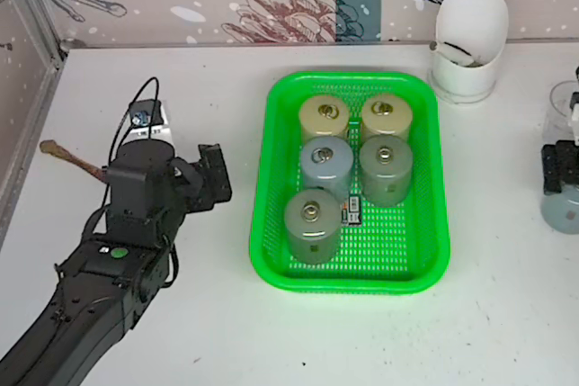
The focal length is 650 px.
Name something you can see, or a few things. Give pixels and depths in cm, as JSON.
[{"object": "blue-grey tea canister", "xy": [325, 162], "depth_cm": 95.0}, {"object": "iridescent butter knife", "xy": [46, 146], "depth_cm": 109.4}, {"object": "green plastic mesh basket", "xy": [284, 99], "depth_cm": 103.6}]
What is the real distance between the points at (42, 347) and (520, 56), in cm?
96.8
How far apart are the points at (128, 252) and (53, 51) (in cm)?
73.9
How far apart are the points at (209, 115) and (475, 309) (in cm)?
54.7
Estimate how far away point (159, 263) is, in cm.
63.4
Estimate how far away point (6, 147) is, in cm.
114.4
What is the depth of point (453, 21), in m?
1.10
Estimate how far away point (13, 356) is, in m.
0.50
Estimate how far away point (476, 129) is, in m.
1.11
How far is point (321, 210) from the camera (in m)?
0.90
